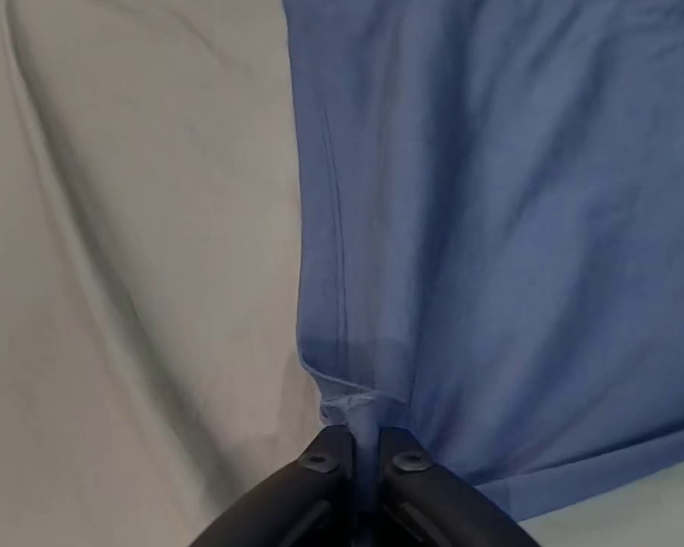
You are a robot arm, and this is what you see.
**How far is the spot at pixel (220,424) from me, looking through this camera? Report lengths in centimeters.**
About 18.1 cm.

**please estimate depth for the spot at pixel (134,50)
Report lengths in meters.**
It's roughly 0.316 m from the lens.

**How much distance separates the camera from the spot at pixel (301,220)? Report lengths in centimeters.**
The camera is 22.4 cm from the spot at pixel (301,220).

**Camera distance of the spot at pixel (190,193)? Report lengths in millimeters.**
Somewhere near 238 mm.

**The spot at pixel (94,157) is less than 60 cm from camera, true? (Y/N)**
Y

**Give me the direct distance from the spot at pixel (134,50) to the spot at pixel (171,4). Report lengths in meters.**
Close to 0.081 m.

